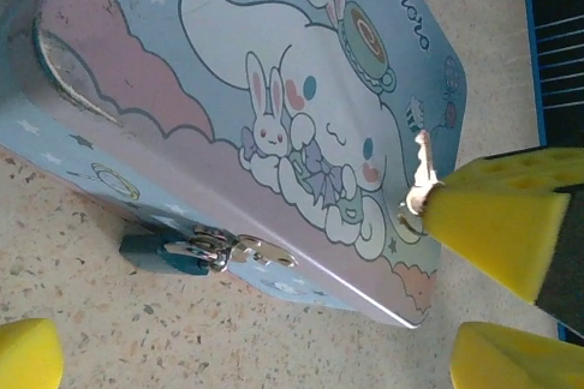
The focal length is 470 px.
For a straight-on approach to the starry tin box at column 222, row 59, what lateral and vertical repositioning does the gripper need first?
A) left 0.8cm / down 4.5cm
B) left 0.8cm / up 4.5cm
B
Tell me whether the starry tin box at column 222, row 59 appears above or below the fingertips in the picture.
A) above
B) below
A
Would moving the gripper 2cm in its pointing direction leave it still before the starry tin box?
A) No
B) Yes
B
